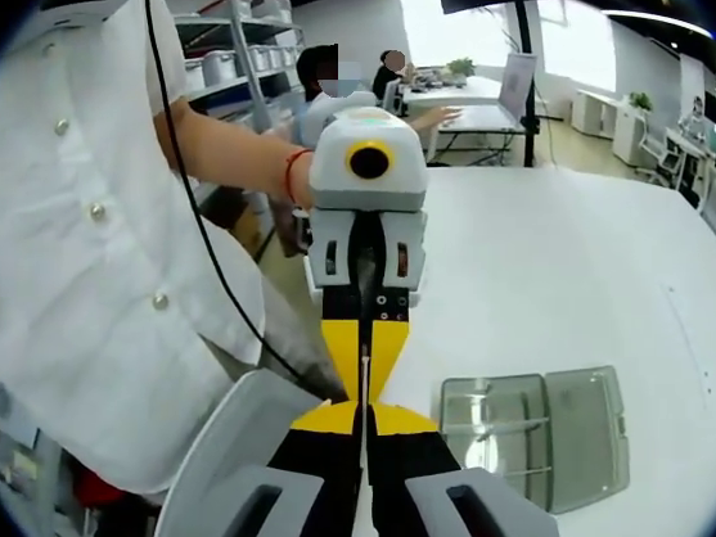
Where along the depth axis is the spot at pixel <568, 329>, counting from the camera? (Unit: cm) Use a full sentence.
The spot at pixel <568, 329> sits 29.2 cm from the camera.
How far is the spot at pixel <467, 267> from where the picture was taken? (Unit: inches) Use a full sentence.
Looking through the camera, the spot at pixel <467, 267> is about 16.6 in away.
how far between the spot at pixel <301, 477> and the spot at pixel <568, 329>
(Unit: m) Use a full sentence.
In the real scene, the spot at pixel <301, 477> and the spot at pixel <568, 329> are separated by 0.394 m, point to point.
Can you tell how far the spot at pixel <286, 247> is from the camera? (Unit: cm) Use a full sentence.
In camera coordinates, the spot at pixel <286, 247> has a depth of 124.1 cm.
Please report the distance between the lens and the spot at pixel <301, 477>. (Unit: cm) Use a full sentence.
Relative to the camera, the spot at pixel <301, 477> sits at a depth of 5.2 cm.
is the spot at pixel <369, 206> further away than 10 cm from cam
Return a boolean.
True
